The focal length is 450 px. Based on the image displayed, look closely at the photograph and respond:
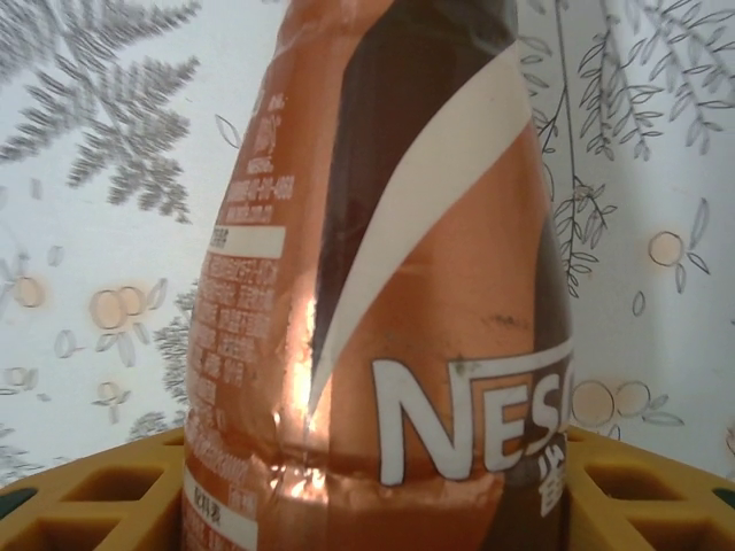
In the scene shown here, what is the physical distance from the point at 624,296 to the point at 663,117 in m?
0.043

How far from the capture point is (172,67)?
4.40 inches

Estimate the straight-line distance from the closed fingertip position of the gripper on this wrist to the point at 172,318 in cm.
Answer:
6.6

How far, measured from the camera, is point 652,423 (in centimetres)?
11.6

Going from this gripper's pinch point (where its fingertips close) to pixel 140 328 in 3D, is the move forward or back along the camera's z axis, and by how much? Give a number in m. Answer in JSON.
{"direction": "forward", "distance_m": 0.032}

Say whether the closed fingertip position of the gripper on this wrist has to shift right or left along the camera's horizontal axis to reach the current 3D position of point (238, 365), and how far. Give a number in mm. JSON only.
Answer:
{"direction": "left", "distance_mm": 17}

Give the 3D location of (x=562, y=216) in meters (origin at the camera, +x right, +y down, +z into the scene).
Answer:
(0.047, -0.014, 0.109)

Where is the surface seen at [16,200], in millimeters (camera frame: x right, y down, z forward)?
(-96, -20, 122)

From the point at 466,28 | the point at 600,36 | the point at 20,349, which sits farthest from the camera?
the point at 20,349

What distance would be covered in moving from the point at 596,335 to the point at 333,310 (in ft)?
0.282

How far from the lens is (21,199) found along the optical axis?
0.400ft

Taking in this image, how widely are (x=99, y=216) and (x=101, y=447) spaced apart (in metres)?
0.068

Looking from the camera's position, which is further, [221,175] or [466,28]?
[221,175]

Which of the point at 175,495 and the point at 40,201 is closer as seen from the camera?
the point at 175,495

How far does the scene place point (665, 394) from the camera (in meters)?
0.115

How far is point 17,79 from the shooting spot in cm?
11.6

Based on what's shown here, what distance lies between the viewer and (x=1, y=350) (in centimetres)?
13.1

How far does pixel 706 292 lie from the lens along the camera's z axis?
109mm

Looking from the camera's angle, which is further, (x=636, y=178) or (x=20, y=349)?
(x=20, y=349)

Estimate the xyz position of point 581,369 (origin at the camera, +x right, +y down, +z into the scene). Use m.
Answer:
(0.055, 0.024, 0.116)

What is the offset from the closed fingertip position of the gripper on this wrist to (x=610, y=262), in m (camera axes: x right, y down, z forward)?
(0.059, -0.037, 0.017)

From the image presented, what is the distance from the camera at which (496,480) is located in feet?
0.178

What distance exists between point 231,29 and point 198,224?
49 mm

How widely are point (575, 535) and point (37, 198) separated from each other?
0.144 m

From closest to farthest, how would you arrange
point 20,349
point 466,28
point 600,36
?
point 466,28, point 600,36, point 20,349

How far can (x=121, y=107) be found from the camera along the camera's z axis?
0.115 metres

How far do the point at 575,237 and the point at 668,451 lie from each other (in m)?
0.063
